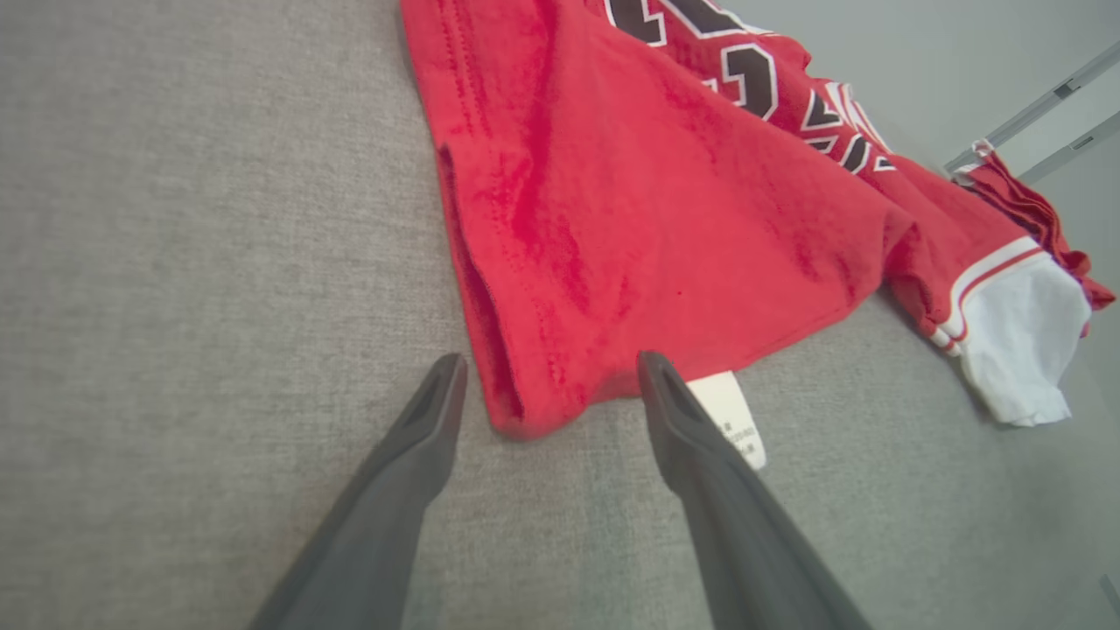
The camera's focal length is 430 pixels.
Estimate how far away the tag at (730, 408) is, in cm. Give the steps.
Actual size ~ 3.3 cm
Edges: (707, 376), (766, 457)
Size in pixels = sqrt((766 - 707)**2 + (457 - 376)**2) = 100 px
Distance = focal length * actual size / size in pixels = 430 * 3.3 / 100 = 14.2 cm
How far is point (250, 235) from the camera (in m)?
0.10
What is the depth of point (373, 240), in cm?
11.4
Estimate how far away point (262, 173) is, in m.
0.11
